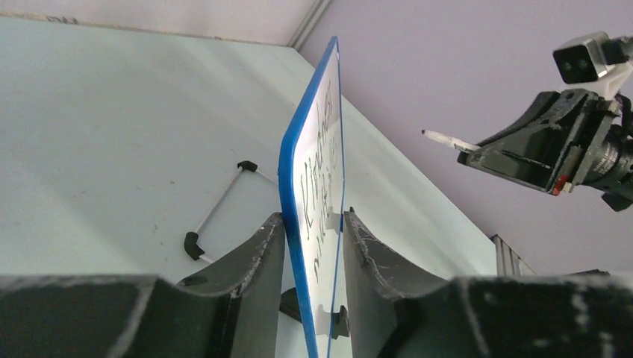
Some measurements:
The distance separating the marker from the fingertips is 22 cm.
